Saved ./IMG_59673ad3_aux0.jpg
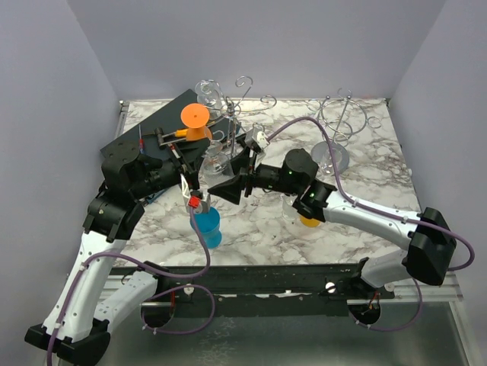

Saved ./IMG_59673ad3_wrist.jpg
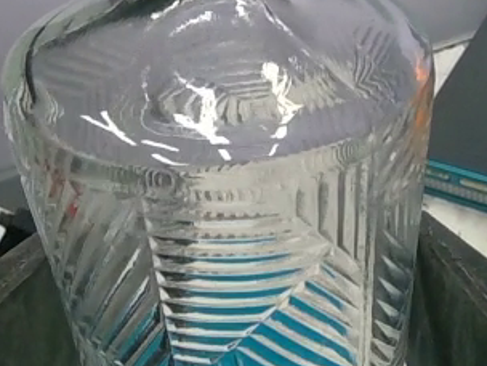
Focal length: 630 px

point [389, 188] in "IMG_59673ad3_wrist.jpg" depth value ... 3.7 inches.
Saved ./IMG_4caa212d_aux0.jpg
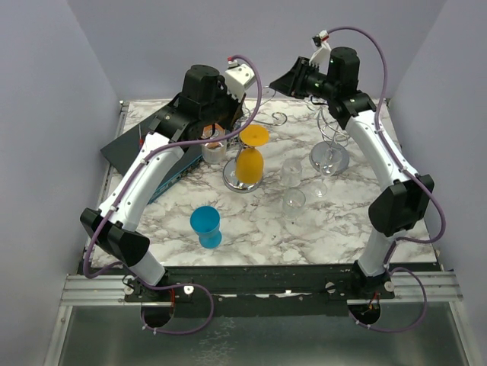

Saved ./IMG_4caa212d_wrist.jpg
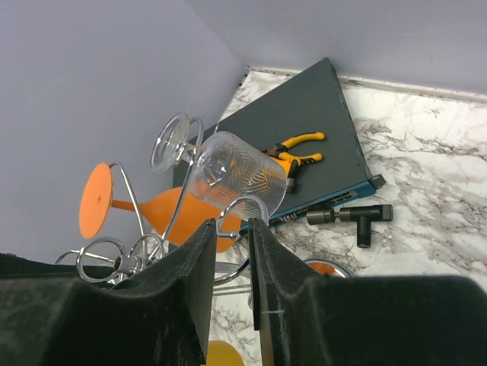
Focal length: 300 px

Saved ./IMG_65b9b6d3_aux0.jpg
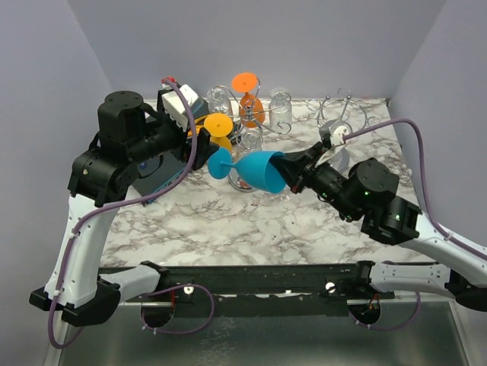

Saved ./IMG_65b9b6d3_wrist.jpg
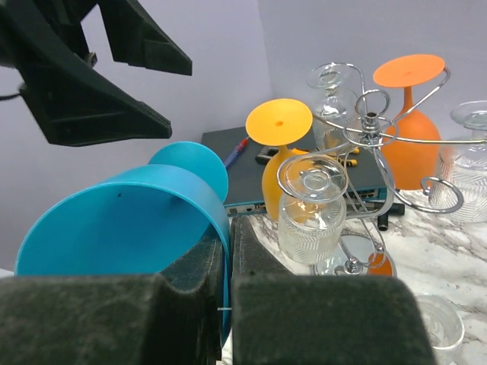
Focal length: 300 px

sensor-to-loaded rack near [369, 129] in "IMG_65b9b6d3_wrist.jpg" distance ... 12.4 inches.
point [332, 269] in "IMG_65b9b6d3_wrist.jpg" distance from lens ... 21.3 inches.
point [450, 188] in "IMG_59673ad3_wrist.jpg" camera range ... 19.4 inches.
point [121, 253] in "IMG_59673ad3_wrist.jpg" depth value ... 3.5 inches.
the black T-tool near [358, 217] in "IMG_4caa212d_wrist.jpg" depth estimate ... 17.8 inches.
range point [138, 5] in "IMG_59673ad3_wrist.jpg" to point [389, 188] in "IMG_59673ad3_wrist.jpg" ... 1.8 inches.
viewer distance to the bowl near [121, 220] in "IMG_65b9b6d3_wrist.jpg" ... 6.1 inches.
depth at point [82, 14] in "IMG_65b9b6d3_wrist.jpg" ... 9.0 inches.
